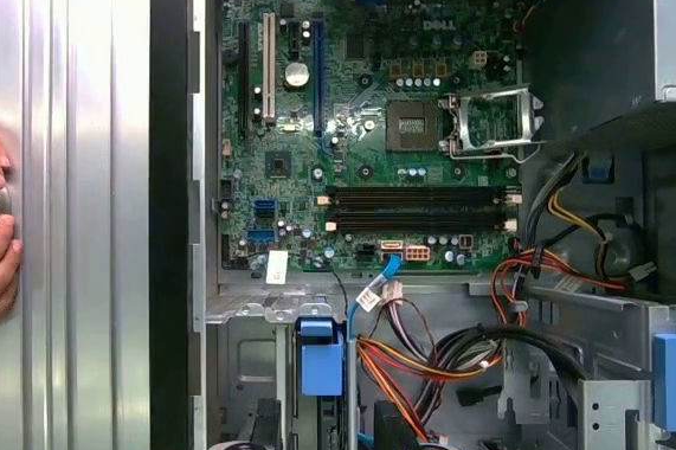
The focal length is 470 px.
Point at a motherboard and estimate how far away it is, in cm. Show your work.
Pixel: (341, 175)
Edges: (368, 268), (370, 5)
Span in the image = sqrt((370 - 368)^2 + (268 - 5)^2) = 263 px
Physical span: about 21.8 cm
Distance = focal length * physical span / span in the image = 470 * 21.8 / 263 = 39.0 cm
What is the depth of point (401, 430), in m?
0.126
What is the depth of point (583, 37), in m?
0.301
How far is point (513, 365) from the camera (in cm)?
33.7
